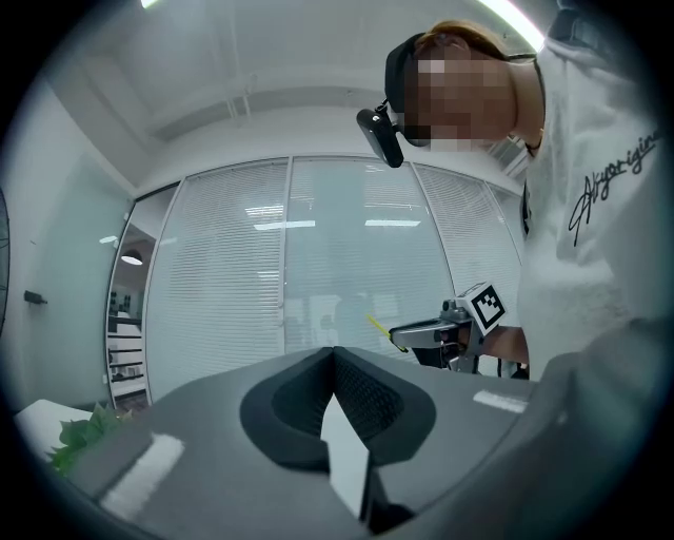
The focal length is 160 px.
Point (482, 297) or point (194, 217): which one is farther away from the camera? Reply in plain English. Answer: That would be point (194, 217).
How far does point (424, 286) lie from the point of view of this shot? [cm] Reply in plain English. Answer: It's 91.8cm away.
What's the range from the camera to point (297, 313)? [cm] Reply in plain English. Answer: Roughly 81.5cm.
